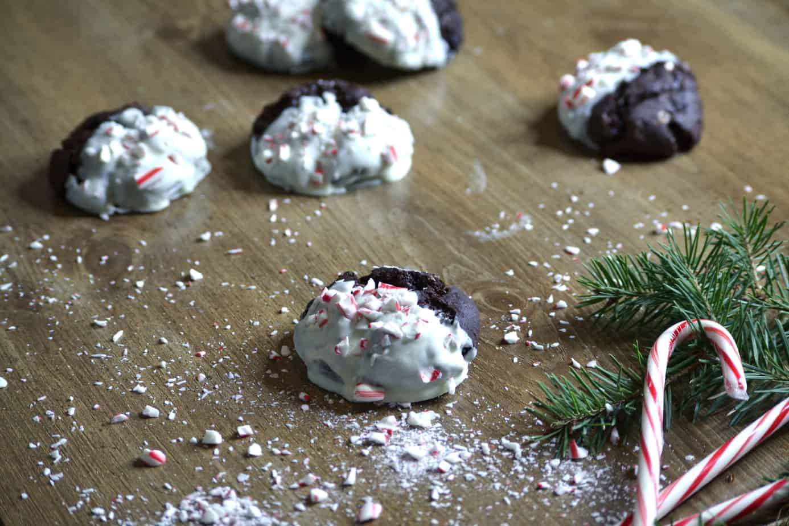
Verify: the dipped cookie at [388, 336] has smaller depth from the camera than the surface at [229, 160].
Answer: yes
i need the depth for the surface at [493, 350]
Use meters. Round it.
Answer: Somewhere near 0.48 meters.
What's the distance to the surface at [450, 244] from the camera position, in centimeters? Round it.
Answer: That's 52 centimeters.
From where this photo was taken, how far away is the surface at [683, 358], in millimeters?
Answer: 454 millimeters.
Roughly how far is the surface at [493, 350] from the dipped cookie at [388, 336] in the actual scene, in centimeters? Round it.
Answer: Around 5 centimeters, point to point.
